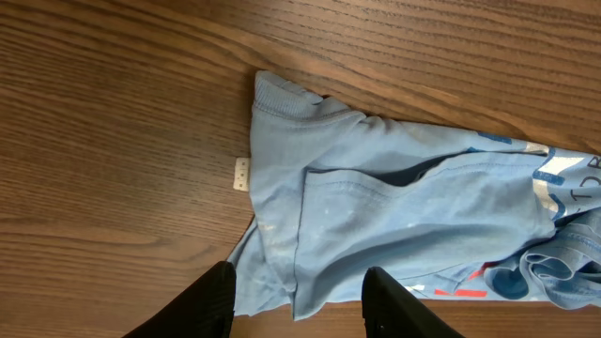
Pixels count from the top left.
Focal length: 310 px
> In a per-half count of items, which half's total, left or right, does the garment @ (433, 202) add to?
right
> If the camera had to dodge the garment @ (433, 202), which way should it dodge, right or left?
left
